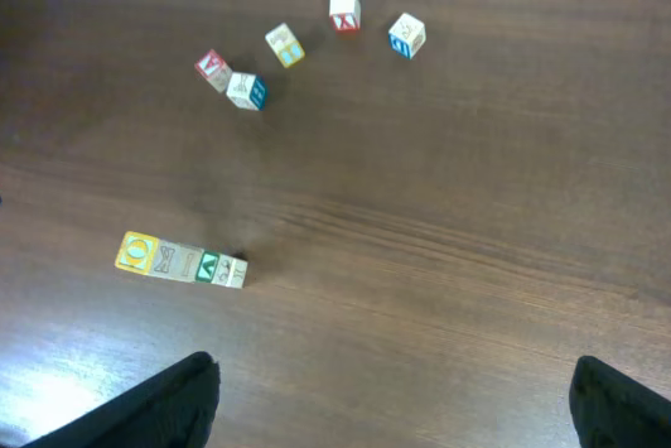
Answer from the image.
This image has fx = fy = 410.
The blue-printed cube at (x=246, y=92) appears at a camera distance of forty-eight centimetres.
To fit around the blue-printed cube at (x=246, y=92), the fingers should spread four centimetres.
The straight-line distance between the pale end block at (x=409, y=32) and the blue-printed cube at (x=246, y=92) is twenty centimetres.
